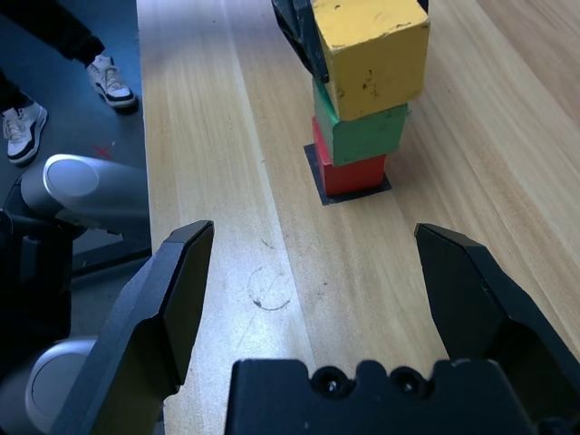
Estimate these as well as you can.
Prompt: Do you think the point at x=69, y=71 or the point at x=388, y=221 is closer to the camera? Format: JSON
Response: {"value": "point at x=388, y=221"}

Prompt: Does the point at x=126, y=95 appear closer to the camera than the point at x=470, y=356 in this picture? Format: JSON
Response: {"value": false}

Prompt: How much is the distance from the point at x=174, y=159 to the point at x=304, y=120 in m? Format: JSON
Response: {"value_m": 0.108}

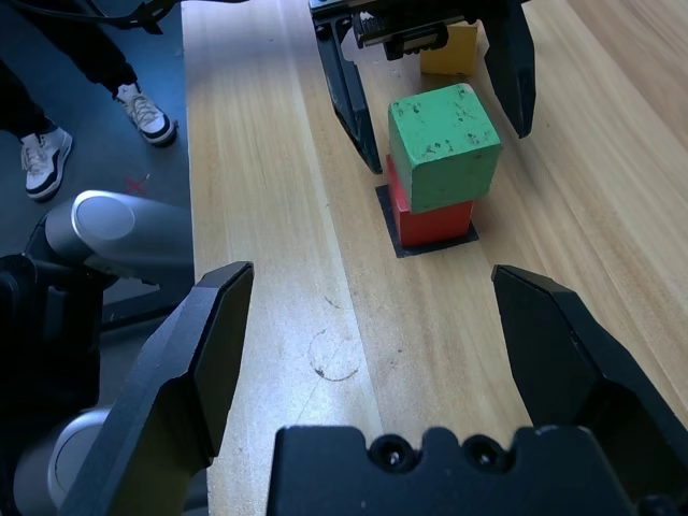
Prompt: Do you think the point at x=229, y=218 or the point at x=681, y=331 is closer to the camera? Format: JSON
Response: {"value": "point at x=681, y=331"}

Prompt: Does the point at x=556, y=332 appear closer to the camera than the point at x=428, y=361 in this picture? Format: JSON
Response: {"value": true}

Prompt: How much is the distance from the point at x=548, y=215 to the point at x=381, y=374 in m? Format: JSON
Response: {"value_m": 0.136}

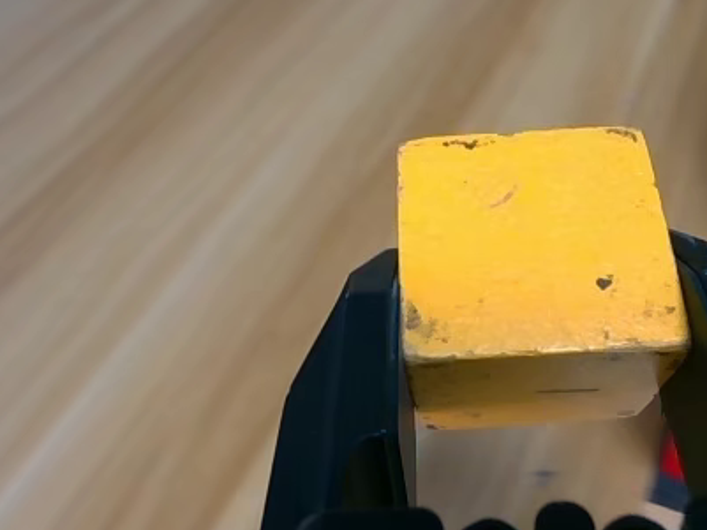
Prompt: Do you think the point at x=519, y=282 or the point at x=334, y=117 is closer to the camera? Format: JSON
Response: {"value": "point at x=519, y=282"}

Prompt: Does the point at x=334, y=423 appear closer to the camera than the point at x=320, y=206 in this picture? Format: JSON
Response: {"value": true}

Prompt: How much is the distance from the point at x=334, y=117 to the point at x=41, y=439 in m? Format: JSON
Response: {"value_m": 0.214}

